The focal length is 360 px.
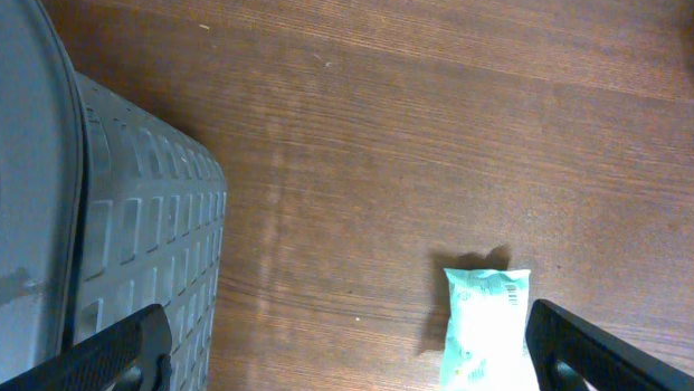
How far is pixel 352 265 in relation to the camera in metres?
0.369

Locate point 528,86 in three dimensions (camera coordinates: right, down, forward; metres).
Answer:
(0.182, -0.110, 0.360)

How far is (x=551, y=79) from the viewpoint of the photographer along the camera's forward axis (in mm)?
360

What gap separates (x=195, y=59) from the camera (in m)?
0.364

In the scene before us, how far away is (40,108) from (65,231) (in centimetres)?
2.8

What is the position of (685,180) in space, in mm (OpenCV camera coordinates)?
(346, -15, 361)

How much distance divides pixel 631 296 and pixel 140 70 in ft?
1.813

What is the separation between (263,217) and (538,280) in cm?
28.8

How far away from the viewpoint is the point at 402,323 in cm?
37.1

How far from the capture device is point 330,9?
1.182 feet

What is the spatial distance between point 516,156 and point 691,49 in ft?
0.674

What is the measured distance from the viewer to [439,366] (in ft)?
1.221

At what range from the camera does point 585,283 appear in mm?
367

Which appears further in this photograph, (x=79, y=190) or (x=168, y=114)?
(x=168, y=114)

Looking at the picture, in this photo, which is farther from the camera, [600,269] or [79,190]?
[600,269]

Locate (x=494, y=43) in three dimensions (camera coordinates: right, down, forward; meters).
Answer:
(0.148, -0.153, 0.359)

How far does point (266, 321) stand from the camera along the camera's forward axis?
0.373 metres

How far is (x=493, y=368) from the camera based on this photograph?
33.9 cm

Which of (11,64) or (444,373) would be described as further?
(444,373)

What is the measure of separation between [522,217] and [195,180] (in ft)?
1.007
